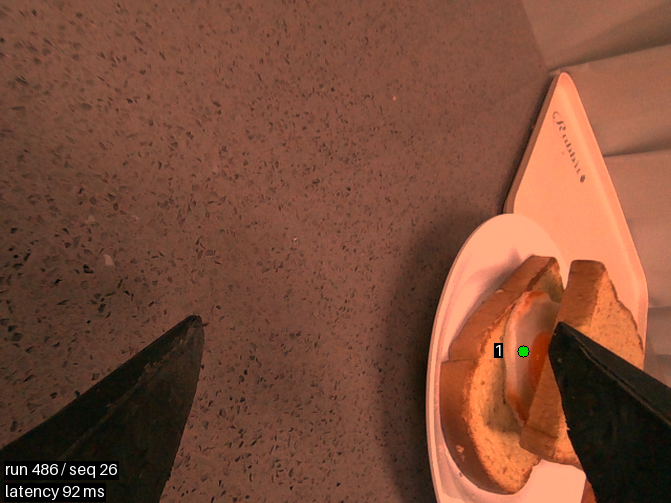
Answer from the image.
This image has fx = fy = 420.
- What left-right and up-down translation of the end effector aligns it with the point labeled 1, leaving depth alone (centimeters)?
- 10.7 cm right, 10.9 cm down
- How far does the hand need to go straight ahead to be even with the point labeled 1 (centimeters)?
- ~11.6 cm
